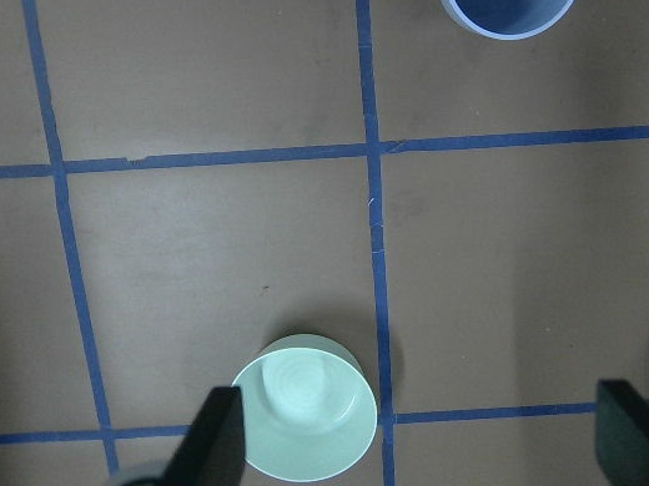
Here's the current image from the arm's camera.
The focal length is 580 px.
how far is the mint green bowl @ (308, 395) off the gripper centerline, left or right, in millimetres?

It's 68 millimetres to the left.

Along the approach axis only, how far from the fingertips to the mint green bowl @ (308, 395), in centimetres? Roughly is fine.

Looks like 32 centimetres.

